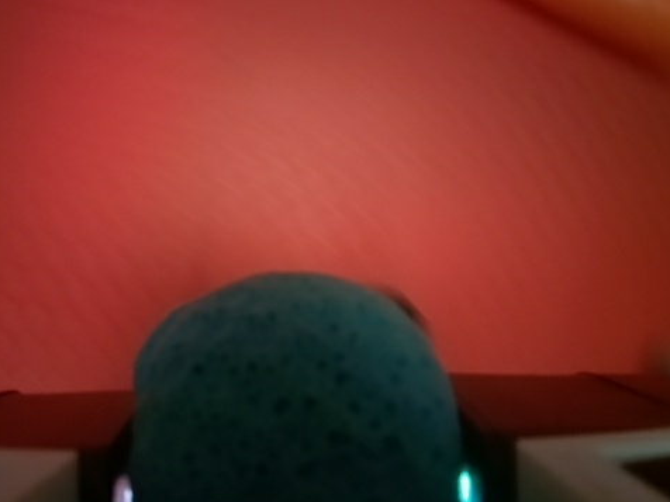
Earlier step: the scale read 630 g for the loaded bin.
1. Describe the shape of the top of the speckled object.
Its top is rounded like a dome.
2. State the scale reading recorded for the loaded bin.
630 g
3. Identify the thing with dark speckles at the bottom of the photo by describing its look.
a rounded teal speckled object
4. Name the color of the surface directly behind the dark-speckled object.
red
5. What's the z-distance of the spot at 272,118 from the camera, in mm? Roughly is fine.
about 174 mm
